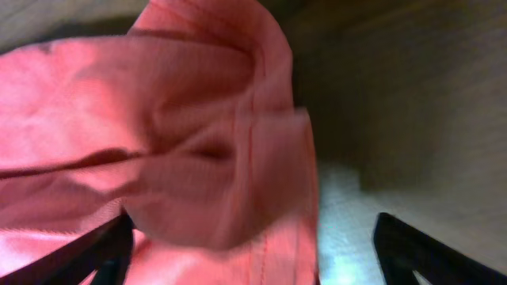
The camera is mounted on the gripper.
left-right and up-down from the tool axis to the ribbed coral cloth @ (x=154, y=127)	4 cm to the left; 3 cm up.
